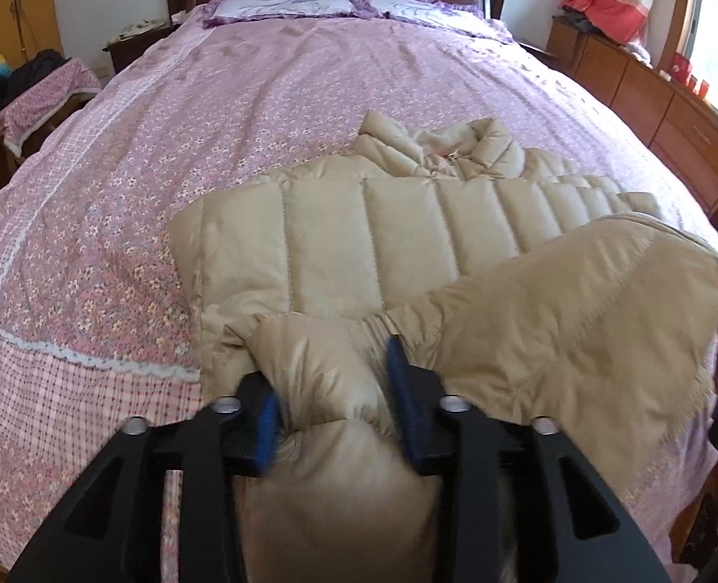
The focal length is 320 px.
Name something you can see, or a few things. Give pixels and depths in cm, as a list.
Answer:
- pink flowered bed (293, 71): 44.4 cm
- beige puffer jacket (370, 241): 16.5 cm

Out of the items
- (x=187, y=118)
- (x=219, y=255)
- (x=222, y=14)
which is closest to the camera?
(x=219, y=255)

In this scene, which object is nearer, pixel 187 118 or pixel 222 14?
pixel 187 118

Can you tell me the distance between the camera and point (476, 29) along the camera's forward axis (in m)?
1.03

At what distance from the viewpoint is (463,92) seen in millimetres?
452

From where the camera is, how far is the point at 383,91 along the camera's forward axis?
0.41 meters

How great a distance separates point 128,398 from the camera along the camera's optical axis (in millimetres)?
139

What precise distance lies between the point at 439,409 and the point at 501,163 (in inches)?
10.57

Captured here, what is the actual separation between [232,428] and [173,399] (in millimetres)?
104

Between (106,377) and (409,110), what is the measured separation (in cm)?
44.7

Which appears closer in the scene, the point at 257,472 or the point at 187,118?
the point at 257,472

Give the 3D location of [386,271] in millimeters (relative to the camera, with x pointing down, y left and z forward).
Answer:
(-10, -14, 158)

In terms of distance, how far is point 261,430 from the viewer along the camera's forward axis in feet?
0.24

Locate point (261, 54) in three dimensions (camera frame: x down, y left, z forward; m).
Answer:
(-0.524, 0.210, 0.526)

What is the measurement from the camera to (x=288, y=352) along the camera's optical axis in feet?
0.32

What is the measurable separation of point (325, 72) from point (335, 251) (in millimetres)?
465

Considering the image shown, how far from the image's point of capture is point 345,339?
0.11m

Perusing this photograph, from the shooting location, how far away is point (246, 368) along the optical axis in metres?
0.11
